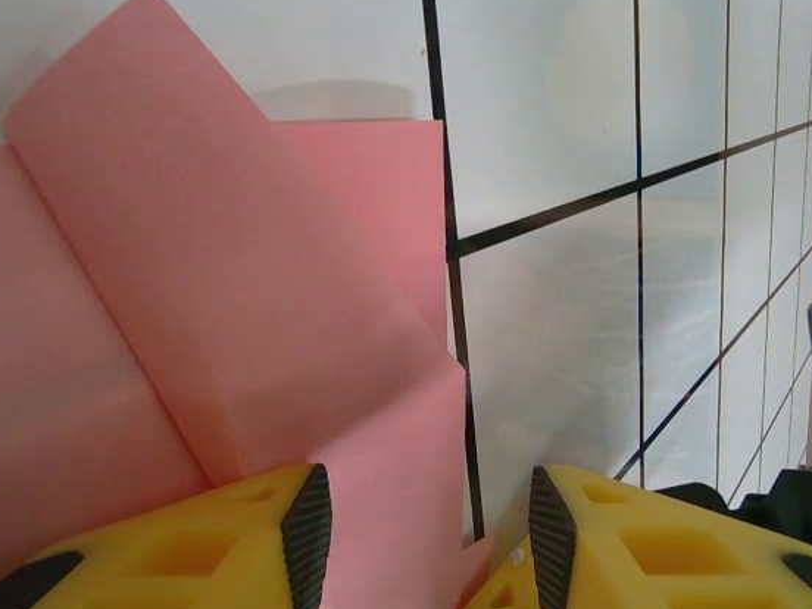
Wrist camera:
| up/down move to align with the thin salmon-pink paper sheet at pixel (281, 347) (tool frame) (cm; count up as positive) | 2.2 |
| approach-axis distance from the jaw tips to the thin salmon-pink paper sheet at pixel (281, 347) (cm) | 0.8 |
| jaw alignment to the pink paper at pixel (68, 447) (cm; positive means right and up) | [-4.5, 2.2] |
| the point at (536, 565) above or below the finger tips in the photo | below |
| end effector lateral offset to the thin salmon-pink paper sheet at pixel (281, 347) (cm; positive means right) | -2.3 |
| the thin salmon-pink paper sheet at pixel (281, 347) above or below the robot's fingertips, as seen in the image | above |
